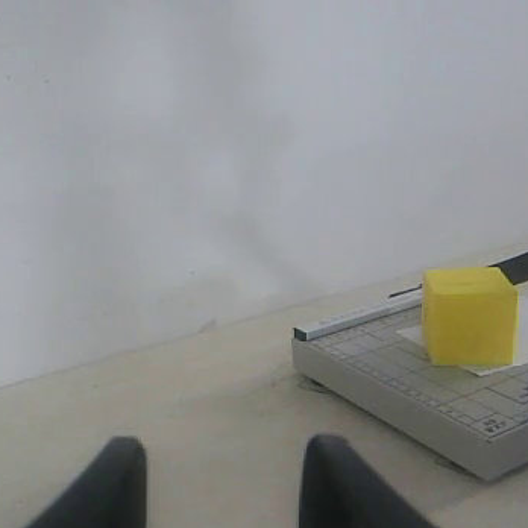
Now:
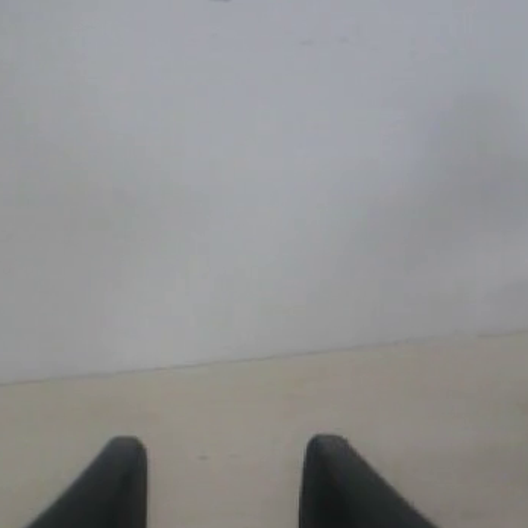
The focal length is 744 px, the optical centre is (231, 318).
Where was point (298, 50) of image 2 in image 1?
out of view
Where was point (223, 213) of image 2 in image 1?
out of view
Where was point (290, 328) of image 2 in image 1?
out of view
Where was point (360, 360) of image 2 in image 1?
[30, 390]
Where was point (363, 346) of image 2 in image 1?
[32, 376]
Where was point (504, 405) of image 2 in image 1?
[167, 410]
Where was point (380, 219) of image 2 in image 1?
[26, 246]
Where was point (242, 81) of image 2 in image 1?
out of view
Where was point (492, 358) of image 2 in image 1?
[156, 367]
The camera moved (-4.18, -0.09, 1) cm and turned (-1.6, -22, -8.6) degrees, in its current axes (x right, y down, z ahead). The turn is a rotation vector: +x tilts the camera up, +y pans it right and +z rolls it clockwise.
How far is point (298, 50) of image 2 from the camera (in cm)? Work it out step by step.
In image 1: out of view, so can't triangulate
Estimated depth ≈ 60.6 cm
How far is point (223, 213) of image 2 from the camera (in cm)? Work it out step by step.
In image 1: out of view, so can't triangulate
Estimated depth ≈ 65.3 cm
